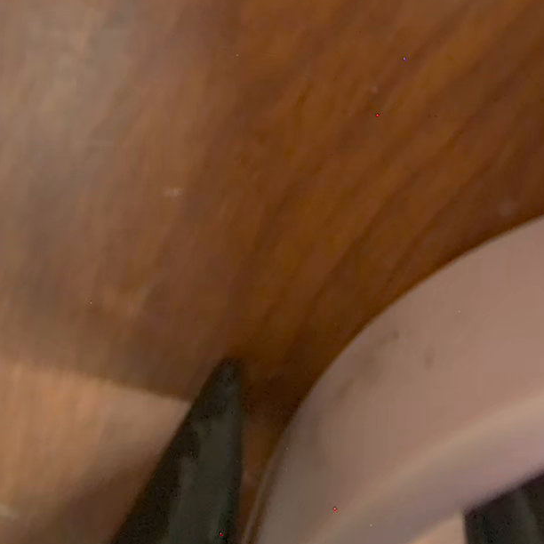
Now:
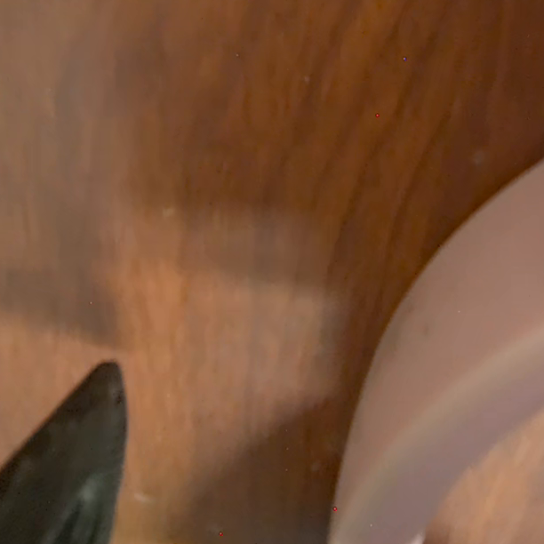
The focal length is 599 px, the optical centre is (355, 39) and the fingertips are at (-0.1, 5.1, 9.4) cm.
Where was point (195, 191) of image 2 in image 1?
[210, 177]
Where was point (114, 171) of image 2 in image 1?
[128, 132]
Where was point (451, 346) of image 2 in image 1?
[463, 380]
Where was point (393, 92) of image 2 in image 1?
[452, 124]
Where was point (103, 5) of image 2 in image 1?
out of view
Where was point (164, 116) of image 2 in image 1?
[209, 88]
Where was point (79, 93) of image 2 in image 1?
[123, 37]
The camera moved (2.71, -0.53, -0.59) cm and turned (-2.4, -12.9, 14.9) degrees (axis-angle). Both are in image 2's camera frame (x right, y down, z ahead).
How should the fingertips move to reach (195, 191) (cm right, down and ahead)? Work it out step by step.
In image 1: (210, 177)
Lens distortion: small
Corrected for the turn = (210, 177) rotated by (2.4, 12.9, -14.9) degrees = (382, 163)
Disparity in x = 382 - 195 = 187 px
Pixels from centre = 382 - 355 = 27 px
Depth = (focal length · move right - pixels from centre · move ahead) / disparity = (599 · 2.71 - 27 · (-0.59)) / 187 = (1623.29 - (-15.93)) / 187 = 1639.22 / 187 = 8.8 cm
Right of the camera = (x - centre x) · depth / focal length = (195 - 355) · 8.8 / 599 = -2.4 cm
Down from the camera = (y - centre y) · depth / focal length = (191 - 39) · 8.8 / 599 = 2.2 cm
From the fingertips = (right, down, depth) - fingertips = (-2.4, 2.2, 8.8) - (-0.1, 5.1, 9.4) = (-2.3, -2.9, -0.6) cm
Between the fingers? no
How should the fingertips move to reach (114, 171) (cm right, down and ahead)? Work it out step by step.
In image 1: (128, 132)
Lens distortion: small
Corrected for the turn = (128, 132) rotated by (2.4, 12.9, -14.9) degrees = (298, 138)
Disparity in x = 298 - 114 = 184 px
Pixels from centre = 298 - 355 = -57 px
Depth = (focal length · move right - pixels from centre · move ahead) / disparity = (599 · 2.71 - (-57) · (-0.59)) / 184 = (1623.29 - 33.63) / 184 = 1589.66 / 184 = 8.6 cm
Right of the camera = (x - centre x) · depth / focal length = (114 - 355) · 8.6 / 599 = -3.5 cm
Down from the camera = (y - centre y) · depth / focal length = (171 - 39) · 8.6 / 599 = 1.9 cm
From the fingertips = (right, down, depth) - fingertips = (-3.5, 1.9, 8.6) - (-0.1, 5.1, 9.4) = (-3.4, -3.2, -0.8) cm
Between the fingers? no
